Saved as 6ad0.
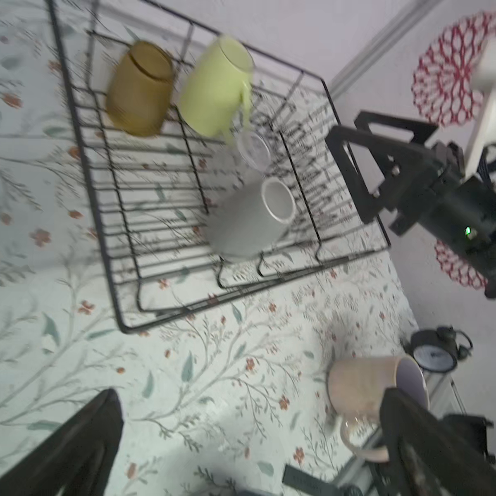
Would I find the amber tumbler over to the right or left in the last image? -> Left
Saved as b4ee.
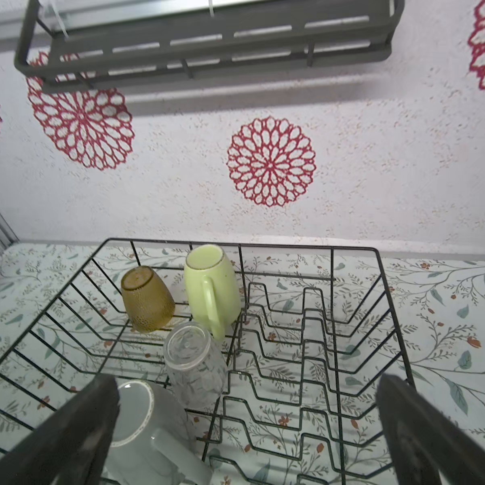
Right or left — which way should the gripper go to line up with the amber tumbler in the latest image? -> Left
